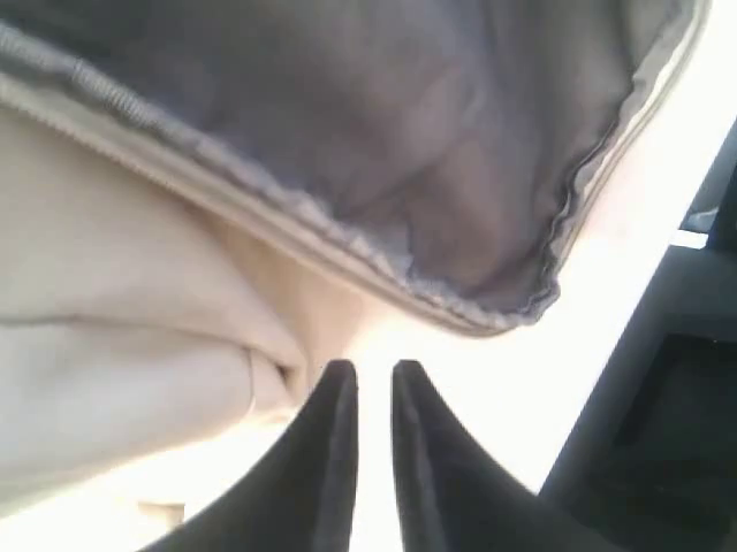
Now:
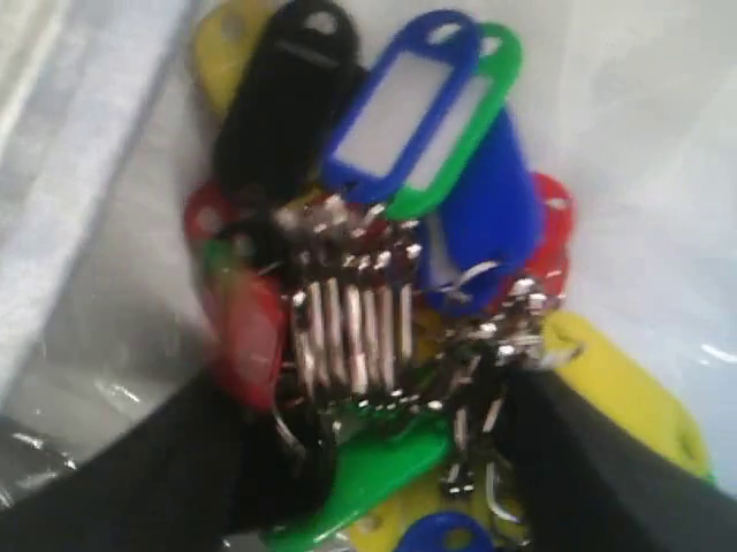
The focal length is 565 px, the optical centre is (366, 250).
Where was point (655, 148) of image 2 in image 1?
out of view
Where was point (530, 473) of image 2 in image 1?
on the gripper
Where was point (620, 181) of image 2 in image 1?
out of view
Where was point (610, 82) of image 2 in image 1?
out of view
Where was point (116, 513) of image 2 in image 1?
on the gripper
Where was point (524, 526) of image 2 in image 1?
on the gripper
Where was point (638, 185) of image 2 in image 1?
out of view
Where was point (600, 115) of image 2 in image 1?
out of view
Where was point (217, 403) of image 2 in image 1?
on the gripper
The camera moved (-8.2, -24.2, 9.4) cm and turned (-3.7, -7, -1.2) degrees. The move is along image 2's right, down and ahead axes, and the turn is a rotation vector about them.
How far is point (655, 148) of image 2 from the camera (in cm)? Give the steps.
In image 1: out of view, so can't triangulate
Depth ≈ 13.3 cm
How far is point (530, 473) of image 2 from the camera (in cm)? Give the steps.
In image 1: it moves with the camera, so can't triangulate
Depth ≈ 10.2 cm
